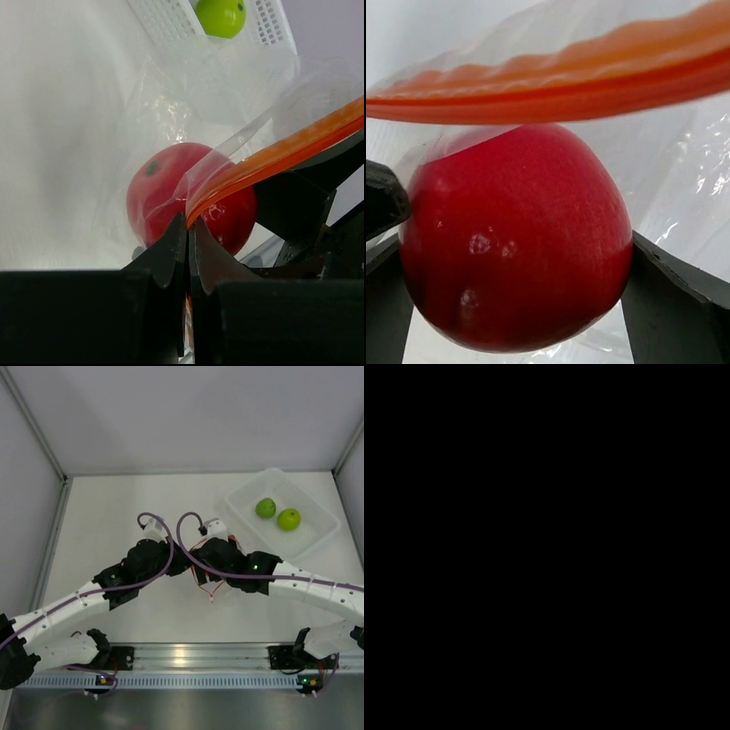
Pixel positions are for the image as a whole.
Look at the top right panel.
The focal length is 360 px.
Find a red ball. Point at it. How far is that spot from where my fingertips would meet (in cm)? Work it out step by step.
Where the fingertips would meet: at (519, 233), depth ≈ 14.9 cm
Red ball: at (514, 237), depth ≈ 9.6 cm
Ahead = object depth - fingertip depth = 9.6 - 14.9 = -5.3 cm
Right of the fingertips ≈ 0.0 cm
Down from the fingertips ≈ -0.6 cm
Distance = sqrt(ahead^2 + right^2 + down^2) = sqrt((-5.3)^2 + 0.0^2 + (-0.6)^2) = 5.3 cm
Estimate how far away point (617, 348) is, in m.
0.313
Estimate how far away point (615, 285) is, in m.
0.107
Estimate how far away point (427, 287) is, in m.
0.101
